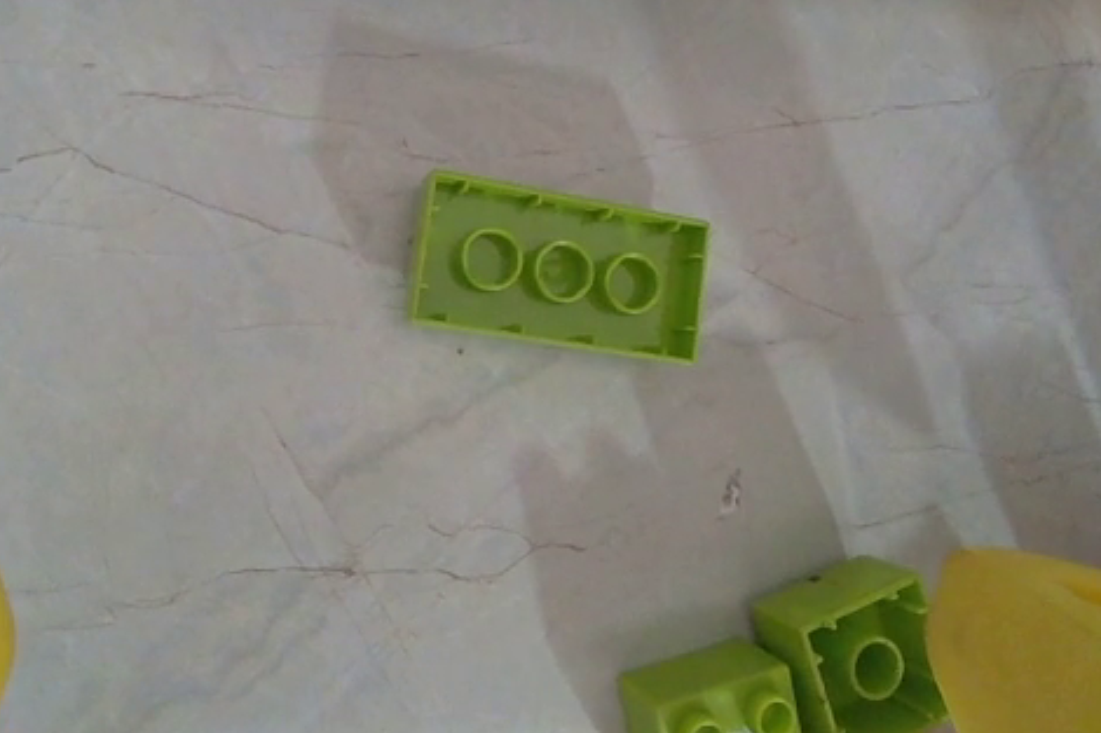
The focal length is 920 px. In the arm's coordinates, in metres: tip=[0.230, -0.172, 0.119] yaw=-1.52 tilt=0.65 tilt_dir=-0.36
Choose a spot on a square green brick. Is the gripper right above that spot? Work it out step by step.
Square green brick: pixel (715, 731)
Where the gripper would land: (324, 487)
Error right in the picture ≈ 0.077 m
Error up in the picture ≈ -0.050 m
Picture right, in the arm's axes = (cos(yaw), sin(yaw)) = (cos(-1.52), sin(-1.52)) = (0.051, -0.999)
Picture up, in the arm's axes = (-sin(yaw), cos(yaw)) = (0.999, 0.051)
Move = error right × picture right + error up × picture up = 0.077 × (0.051, -0.999) + (-0.050) × (0.999, 0.051) = (-0.046, -0.079) m
Target = tip + move = (0.230, -0.172) + (-0.046, -0.079) = (0.184, -0.251) m
Length of the move = √((-0.046)² + (-0.079)²) = 0.091 m
Lined up (within 0.02 m)? 0.091 ≥ 0.02, so no
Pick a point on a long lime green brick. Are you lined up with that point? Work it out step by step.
Long lime green brick: pixel (532, 263)
Where the gripper would land: (324, 487)
Error right in the picture ≈ 0.041 m
Error up in the picture ≈ 0.045 m
Picture right, in the arm's axes = (cos(yaw), sin(yaw)) = (cos(-1.52), sin(-1.52)) = (0.051, -0.999)
Picture up, in the arm's axes = (-sin(yaw), cos(yaw)) = (0.999, 0.051)
Move = error right × picture right + error up × picture up = 0.041 × (0.051, -0.999) + 0.045 × (0.999, 0.051) = (0.047, -0.039) m
Target = tip + move = (0.230, -0.172) + (0.047, -0.039) = (0.277, -0.211) m
Length of the move = √(0.047² + (-0.039)²) = 0.061 m
Lined up (within 0.02 m)? 0.061 ≥ 0.02, so no
